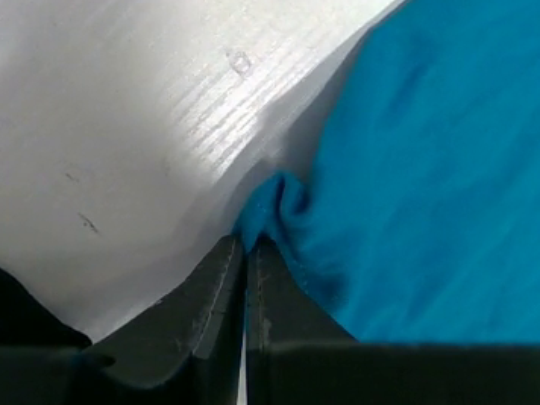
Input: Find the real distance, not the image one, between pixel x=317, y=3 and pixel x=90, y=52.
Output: 52 mm
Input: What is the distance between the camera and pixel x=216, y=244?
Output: 134 mm
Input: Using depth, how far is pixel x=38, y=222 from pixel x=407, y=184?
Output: 93 mm
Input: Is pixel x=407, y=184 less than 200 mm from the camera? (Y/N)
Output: Y
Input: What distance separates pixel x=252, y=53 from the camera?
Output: 134 mm
